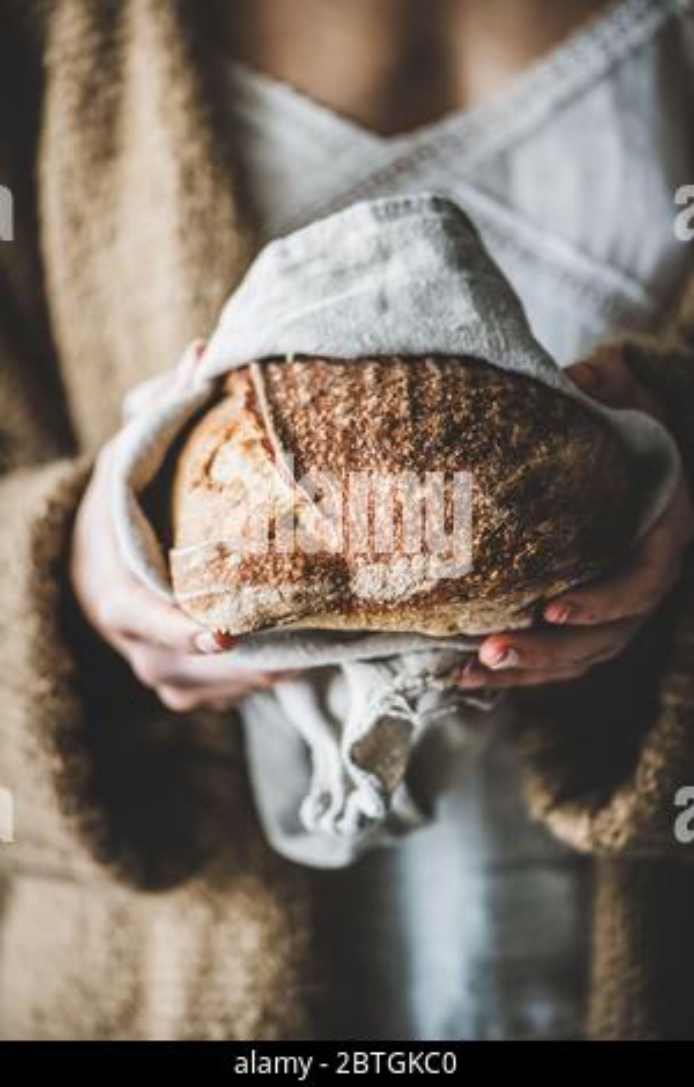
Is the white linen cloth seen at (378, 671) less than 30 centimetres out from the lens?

no

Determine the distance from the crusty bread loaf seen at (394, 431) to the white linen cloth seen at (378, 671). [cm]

around 13.5 centimetres

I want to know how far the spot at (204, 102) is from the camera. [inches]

around 35.5 inches

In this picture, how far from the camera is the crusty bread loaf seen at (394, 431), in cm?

around 65.1 centimetres

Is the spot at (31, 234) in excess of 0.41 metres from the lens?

yes

